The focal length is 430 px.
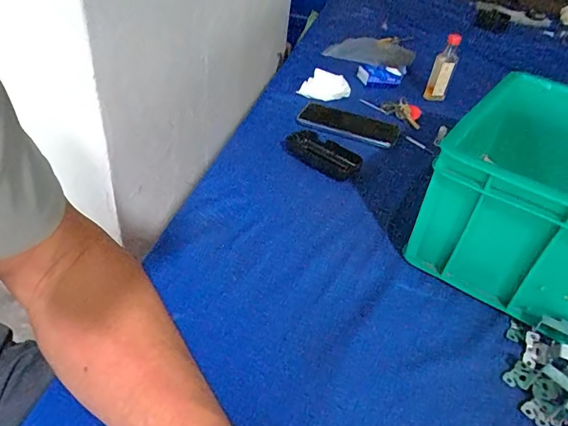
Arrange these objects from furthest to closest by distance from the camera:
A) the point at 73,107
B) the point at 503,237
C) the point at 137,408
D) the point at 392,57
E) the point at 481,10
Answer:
the point at 481,10
the point at 392,57
the point at 73,107
the point at 503,237
the point at 137,408

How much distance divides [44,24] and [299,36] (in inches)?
41.73

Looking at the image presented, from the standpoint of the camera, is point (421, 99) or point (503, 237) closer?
point (503, 237)

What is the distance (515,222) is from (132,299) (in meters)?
0.33

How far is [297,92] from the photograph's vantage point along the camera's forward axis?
0.77 m

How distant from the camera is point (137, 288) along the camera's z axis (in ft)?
1.06

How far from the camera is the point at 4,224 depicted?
259mm

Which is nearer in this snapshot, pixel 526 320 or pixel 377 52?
pixel 526 320

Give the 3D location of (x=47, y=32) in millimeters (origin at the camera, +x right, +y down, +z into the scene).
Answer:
(-385, -293, 694)

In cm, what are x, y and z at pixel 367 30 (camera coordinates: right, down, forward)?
(27.1, -59.5, 138.7)

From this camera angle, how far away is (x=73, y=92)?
0.75 m

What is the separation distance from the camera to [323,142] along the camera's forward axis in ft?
2.02

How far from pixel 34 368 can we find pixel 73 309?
0.18 metres

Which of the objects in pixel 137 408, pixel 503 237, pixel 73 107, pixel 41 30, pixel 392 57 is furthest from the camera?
pixel 392 57

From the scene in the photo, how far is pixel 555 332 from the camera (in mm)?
392

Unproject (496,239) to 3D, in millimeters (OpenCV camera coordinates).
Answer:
(201, 25, 403)

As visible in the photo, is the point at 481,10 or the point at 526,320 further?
the point at 481,10

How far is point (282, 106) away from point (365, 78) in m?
0.24

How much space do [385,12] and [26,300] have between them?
1.37m

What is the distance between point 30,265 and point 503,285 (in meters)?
0.42

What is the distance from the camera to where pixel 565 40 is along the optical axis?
1.41 metres

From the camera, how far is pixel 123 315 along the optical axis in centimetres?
30.4

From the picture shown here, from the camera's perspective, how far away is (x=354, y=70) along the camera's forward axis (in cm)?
87.4
